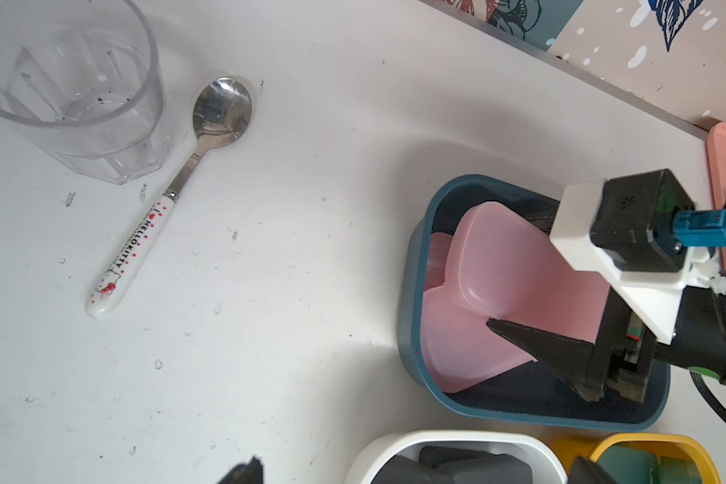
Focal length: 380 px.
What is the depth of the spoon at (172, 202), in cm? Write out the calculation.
Actual size ≈ 16.9 cm
Endpoints: (115, 307), (239, 82)
Apparent size = √((239 - 115)² + (307 - 82)²) = 257 px
Depth = focal length × actual size / apparent size = 380 × 16.9 / 257 = 25.0 cm
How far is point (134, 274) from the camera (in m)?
0.25
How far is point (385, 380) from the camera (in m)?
0.30
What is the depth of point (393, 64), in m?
0.36
